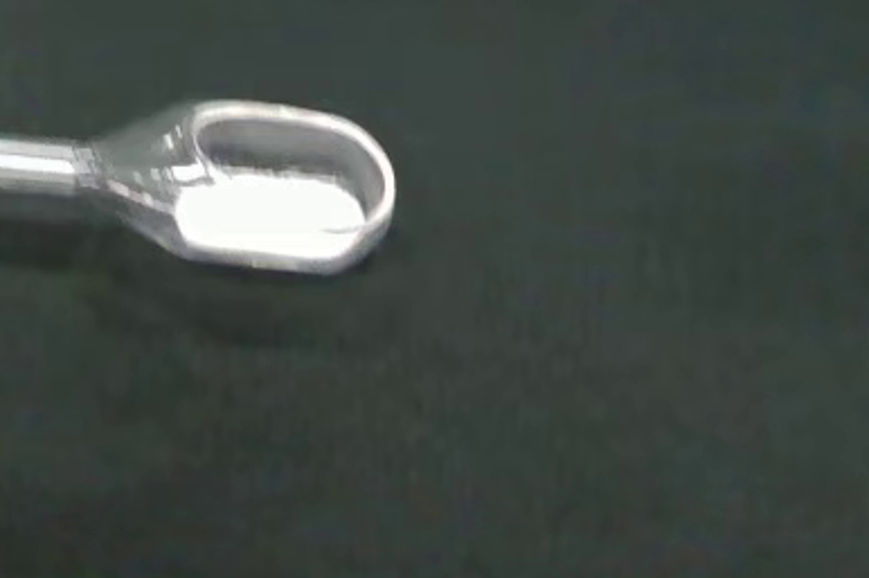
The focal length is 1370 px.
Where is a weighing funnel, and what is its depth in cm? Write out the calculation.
Location: (219, 185)
Opposite edges: (156, 245), (174, 106)
Size in the image = sqrt((174 - 156)^2 + (245 - 106)^2) = 140 px
Real size: about 3.2 cm
Distance from the camera = focal length * real size / size in the image = 1370 * 3.2 / 140 = 31.3 cm
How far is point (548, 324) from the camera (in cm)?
29.9
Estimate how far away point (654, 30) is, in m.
0.348
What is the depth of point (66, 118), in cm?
34.0
